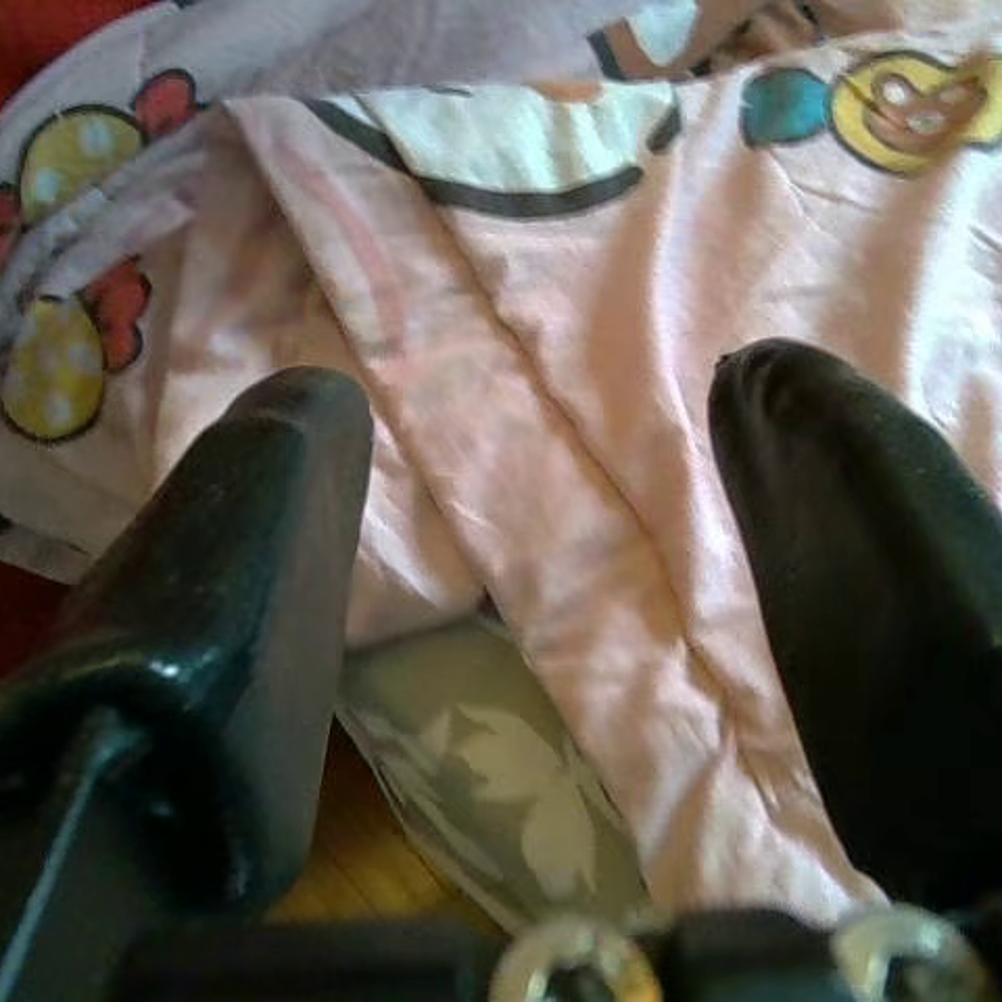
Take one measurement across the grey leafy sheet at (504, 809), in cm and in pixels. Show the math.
Actual size ≈ 11.4 cm
Edge pixels: (401, 638), (564, 909)
Size in pixels = √((564 − 401)² + (909 − 638)²) = 316 px
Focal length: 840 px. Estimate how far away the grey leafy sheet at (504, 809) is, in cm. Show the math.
Distance = focal length × actual size / size in pixels = 840 × 11.4 / 316 = 30.3 cm
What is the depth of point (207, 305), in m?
0.31
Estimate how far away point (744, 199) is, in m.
0.31
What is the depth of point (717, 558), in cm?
26.3
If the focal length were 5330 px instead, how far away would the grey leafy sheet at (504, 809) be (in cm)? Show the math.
Distance = focal length × actual size / size in pixels = 5330 × 11.4 / 316 = 192.3 cm
